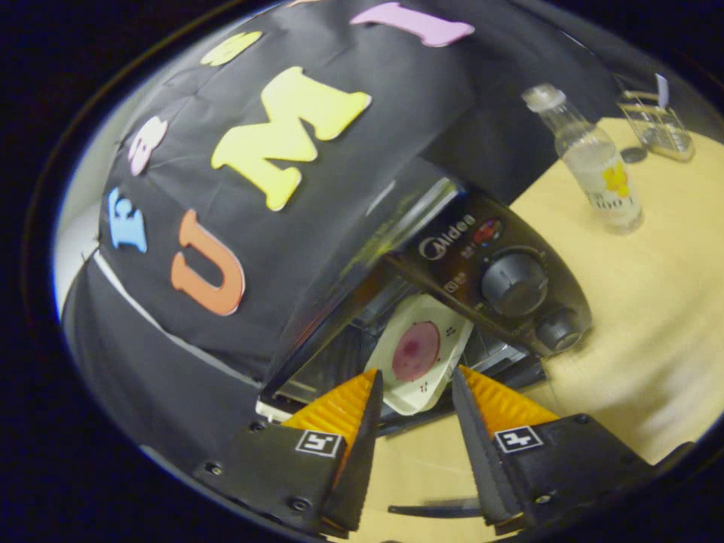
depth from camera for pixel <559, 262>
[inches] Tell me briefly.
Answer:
Somewhere near 4.0 inches.
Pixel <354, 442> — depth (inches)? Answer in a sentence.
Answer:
I'd estimate 2.8 inches.
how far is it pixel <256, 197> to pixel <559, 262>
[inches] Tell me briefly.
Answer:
Roughly 24.0 inches.
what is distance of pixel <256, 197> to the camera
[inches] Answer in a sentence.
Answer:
I'd say 21.1 inches.
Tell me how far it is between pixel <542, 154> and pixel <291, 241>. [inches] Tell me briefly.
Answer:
About 25.5 inches apart.
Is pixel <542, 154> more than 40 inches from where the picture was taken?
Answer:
nope
